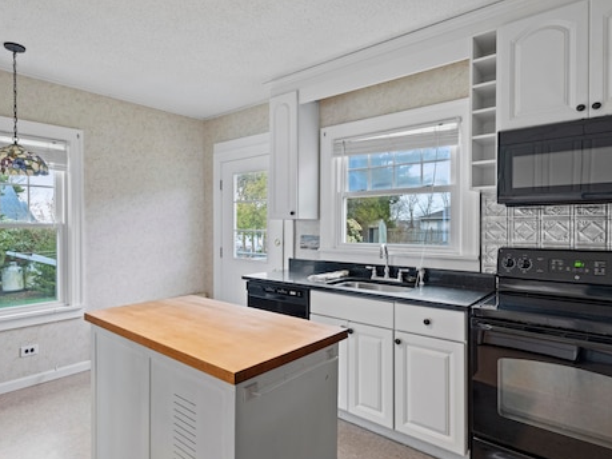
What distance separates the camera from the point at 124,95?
371cm

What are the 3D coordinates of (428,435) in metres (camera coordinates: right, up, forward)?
(0.69, -1.18, 2.40)

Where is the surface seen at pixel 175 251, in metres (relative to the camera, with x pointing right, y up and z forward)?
(-1.47, -0.25, 4.38)

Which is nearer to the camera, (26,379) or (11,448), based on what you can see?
(11,448)

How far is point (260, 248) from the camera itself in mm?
4191

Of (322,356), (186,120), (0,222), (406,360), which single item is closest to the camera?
(322,356)

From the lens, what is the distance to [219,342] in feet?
5.01

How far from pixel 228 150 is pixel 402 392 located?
3024 mm

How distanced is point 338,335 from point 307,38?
2028mm

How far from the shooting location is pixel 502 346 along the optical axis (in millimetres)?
2128

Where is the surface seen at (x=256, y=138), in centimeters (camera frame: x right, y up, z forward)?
(-52, 94, 413)

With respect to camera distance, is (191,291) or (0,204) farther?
(191,291)

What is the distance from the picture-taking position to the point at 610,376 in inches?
75.1

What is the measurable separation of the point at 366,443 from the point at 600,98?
2293 mm

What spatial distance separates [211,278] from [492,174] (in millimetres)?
3150

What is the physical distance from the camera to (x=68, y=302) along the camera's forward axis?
3.44 m

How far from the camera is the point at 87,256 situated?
3.55 metres

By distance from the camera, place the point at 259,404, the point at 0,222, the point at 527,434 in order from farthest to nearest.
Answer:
the point at 0,222, the point at 527,434, the point at 259,404

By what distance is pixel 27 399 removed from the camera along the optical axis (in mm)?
2906

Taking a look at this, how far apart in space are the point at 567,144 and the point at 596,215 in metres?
0.48

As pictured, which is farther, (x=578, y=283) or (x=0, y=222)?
(x=0, y=222)

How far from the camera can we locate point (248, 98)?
396cm

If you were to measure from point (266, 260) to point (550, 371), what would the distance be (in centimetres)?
264
